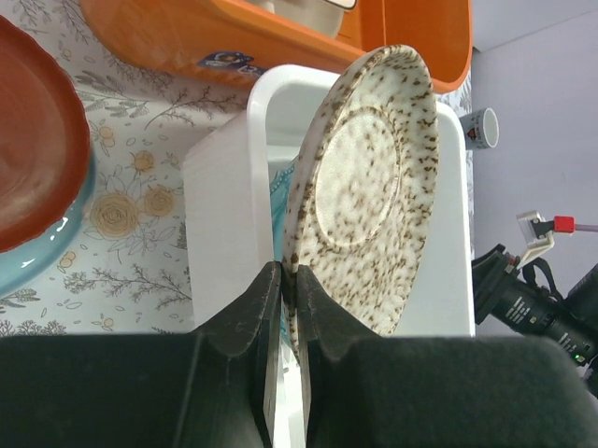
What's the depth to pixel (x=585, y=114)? Estimated at 68cm.
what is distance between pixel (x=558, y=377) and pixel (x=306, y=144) ~11cm
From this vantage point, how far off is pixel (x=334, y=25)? Somewhere near 39cm.
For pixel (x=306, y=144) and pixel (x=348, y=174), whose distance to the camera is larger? It's pixel (x=348, y=174).
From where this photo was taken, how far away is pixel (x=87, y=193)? It's roughly 29cm from the lens.
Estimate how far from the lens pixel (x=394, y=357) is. I'd say 3cm.
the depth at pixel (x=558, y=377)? The camera is 3cm from pixel (x=558, y=377).
